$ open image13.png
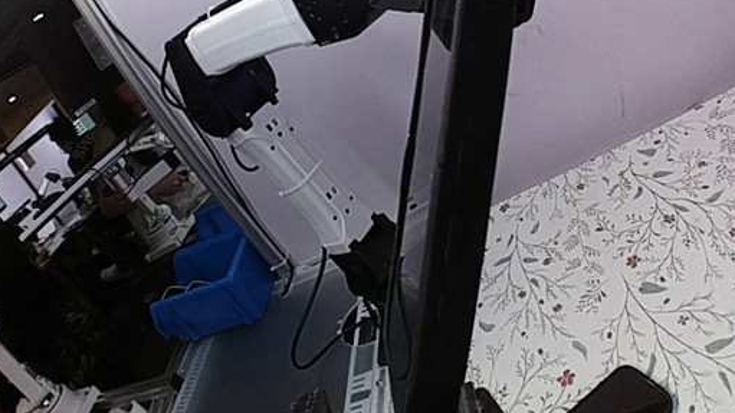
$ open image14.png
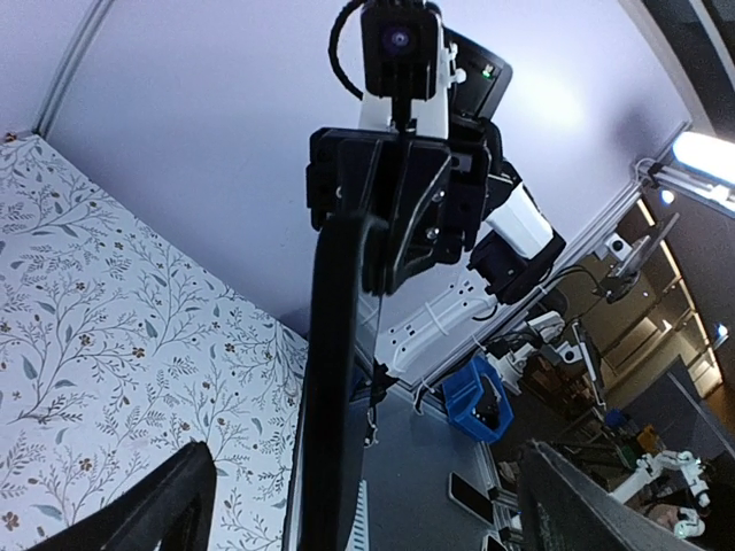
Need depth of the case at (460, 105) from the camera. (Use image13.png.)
9.2 cm.
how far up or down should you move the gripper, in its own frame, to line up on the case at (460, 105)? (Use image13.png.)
Up 5.7 cm.
